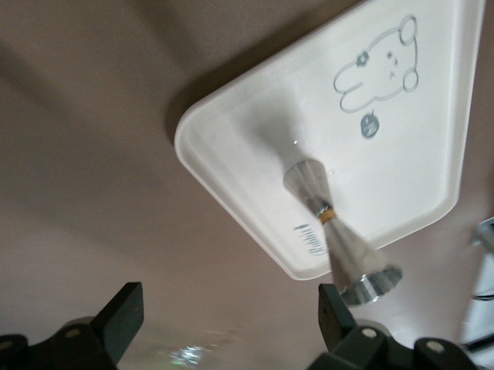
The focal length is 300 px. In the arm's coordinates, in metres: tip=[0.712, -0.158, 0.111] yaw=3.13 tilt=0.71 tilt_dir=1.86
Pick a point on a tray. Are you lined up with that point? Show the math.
Tray: at (232, 166)
Going straight down, the gripper lands at: (202, 179)
Error right in the picture ≈ 0.027 m
Error up in the picture ≈ 0.001 m
Picture right, in the arm's axes = (cos(yaw), sin(yaw)) = (cos(3.13), sin(3.13)) = (-1.000, 0.012)
Picture up, in the arm's axes = (-sin(yaw), cos(yaw)) = (-0.012, -1.000)
Move = error right × picture right + error up × picture up = 0.027 × (-1.000, 0.012) + 0.001 × (-0.012, -1.000) = (-0.027, -0.001) m
Goal = tip + move = (0.712, -0.158) + (-0.027, -0.001) = (0.685, -0.159) m
Length of the move = √((-0.027)² + (-0.001)²) = 0.027 m
Lined up (within 0.02 m)? 0.027 ≥ 0.02, so no
